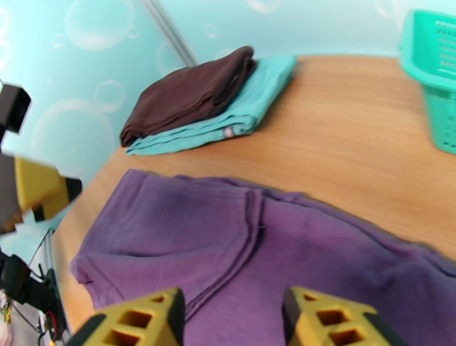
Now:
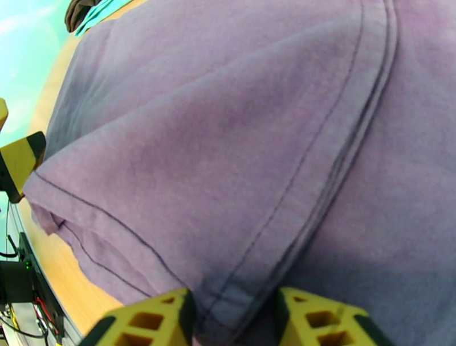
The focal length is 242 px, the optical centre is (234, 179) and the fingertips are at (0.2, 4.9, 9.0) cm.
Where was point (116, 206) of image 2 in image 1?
[121, 288]
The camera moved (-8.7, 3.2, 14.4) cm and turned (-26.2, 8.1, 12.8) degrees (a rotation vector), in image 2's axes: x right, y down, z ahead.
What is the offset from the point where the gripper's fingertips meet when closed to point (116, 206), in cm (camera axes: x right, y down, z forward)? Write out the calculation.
In image 1: (121, 288)
Lens distortion: small
Corrected for the turn = (121, 288) rotated by (26.2, -8.1, -12.8) degrees = (107, 199)
Parallax in x = 107 - 116 = -9 px, too small to triangulate
Depth ≈ 11.7 cm
Right of the camera ≈ -6.3 cm
Down from the camera ≈ 1.5 cm
From the fingertips = (right, down, depth) - fingertips = (-6.3, 1.5, 11.7) - (0.2, 4.9, 9.0) = (-6.5, -3.4, 2.7) cm
Would closing now pinch that exact spot? no
